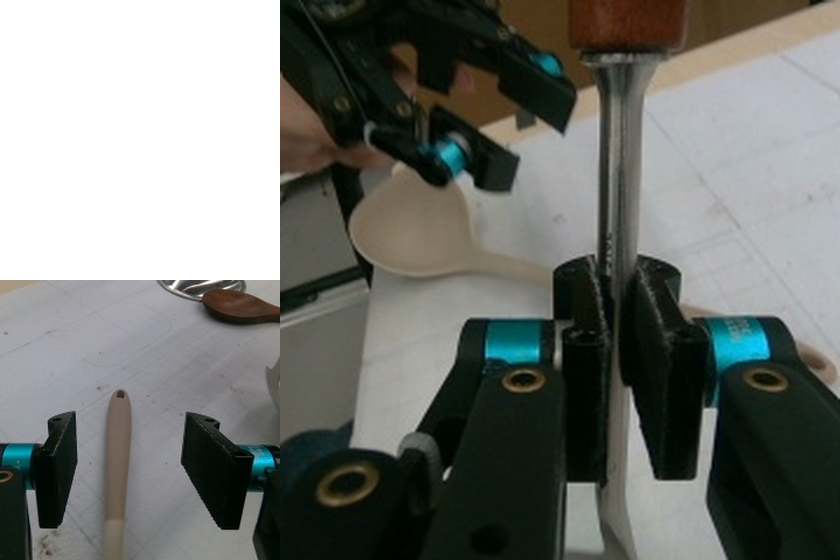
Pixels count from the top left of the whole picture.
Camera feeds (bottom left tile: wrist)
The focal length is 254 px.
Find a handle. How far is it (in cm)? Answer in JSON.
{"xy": [116, 455], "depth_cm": 20.6}
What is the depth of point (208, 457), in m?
0.084
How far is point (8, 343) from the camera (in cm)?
31.4
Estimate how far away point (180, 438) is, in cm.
23.7
